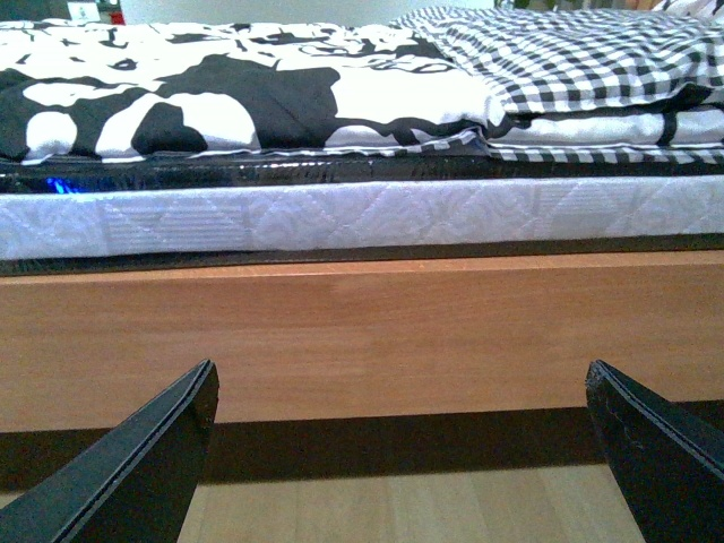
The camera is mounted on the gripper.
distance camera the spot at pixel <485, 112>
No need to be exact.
36cm
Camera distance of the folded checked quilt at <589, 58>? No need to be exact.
41cm
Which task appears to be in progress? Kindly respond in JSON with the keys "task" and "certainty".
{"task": "possibly approaching a bed to arrange or fold the bedding", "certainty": "low"}
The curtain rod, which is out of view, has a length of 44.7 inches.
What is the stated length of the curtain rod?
44.7 inches
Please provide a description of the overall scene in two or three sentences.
The photo shows the side of a bed with a wooden frame, standing above a light-coloured floor. On top of a white quilted mattress lies bedding with a black-and-white cow-like pattern, together with black-and-white checked fabric towards the right. Two dark, textured gripper fingers extend into view from the lower left and lower right corners.
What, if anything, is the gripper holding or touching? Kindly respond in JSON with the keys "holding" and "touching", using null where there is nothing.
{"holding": null, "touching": null}
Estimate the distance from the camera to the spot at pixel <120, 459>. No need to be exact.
7cm
